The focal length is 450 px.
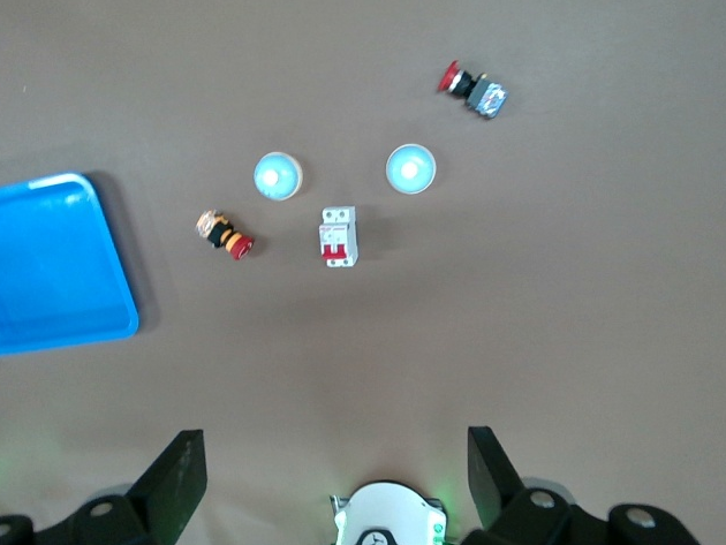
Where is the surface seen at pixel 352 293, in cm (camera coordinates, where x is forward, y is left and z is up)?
(65.4, 1.6, -3.0)

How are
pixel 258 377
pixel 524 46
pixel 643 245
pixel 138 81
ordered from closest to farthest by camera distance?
pixel 524 46, pixel 643 245, pixel 138 81, pixel 258 377

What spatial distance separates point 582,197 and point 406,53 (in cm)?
28.7

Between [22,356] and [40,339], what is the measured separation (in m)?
0.091

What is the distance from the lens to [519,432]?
0.674 metres

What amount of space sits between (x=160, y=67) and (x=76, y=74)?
13.2cm

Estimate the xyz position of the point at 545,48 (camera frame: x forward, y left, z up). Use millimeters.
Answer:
(525, -217, 266)

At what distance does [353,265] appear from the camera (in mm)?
642

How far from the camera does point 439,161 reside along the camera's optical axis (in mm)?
582

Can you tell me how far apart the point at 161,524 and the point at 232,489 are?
2.550ft

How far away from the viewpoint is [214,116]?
0.615 meters

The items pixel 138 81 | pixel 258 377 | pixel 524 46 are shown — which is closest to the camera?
pixel 524 46

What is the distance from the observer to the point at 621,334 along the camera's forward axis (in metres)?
0.606

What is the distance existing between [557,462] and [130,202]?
29.99 inches

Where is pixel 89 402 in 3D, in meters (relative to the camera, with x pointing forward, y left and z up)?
(0.799, 0.493, -0.235)

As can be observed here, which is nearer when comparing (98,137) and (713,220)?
(713,220)

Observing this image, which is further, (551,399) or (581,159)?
(551,399)

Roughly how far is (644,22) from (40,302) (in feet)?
3.147

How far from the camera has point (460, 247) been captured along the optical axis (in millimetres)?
609

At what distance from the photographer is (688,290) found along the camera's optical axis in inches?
22.61

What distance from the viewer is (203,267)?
683 millimetres

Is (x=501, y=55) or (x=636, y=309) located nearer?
(x=501, y=55)

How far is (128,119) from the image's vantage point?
2.086 feet
